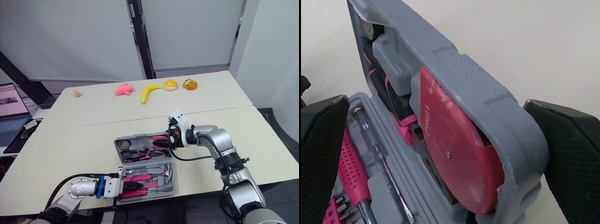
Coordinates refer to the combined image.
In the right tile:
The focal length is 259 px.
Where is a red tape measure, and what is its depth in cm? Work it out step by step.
Position in the image: (461, 144)
Endpoints: (420, 89), (495, 205)
Size in pixels = √((495 − 420)² + (205 − 89)²) = 138 px
Actual size ≈ 4.9 cm
Distance from the camera = focal length × actual size / size in pixels = 259 × 4.9 / 138 = 9.2 cm
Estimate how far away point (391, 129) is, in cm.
23.8
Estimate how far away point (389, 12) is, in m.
0.118
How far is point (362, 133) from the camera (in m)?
0.249
